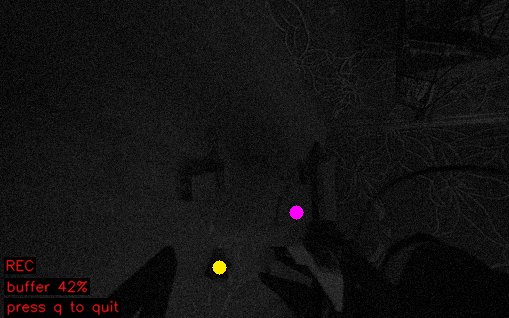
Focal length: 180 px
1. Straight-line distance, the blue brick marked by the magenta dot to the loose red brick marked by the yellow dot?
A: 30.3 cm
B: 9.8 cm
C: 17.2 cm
A
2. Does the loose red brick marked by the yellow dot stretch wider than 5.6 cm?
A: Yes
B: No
B
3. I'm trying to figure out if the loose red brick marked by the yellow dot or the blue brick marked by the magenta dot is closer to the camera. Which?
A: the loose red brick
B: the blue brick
A
